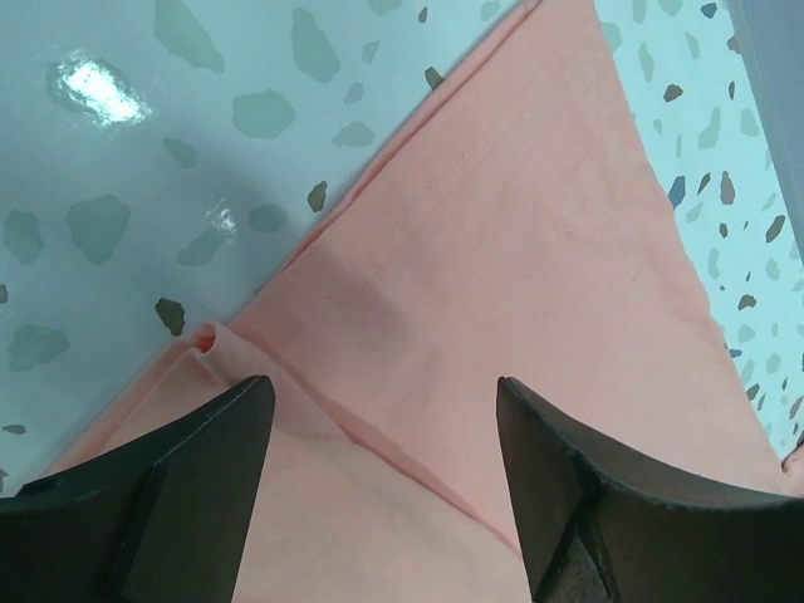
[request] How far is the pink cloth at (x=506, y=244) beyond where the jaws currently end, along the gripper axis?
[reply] That'd be 7.5 cm.
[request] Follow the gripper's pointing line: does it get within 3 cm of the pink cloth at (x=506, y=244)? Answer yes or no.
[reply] no
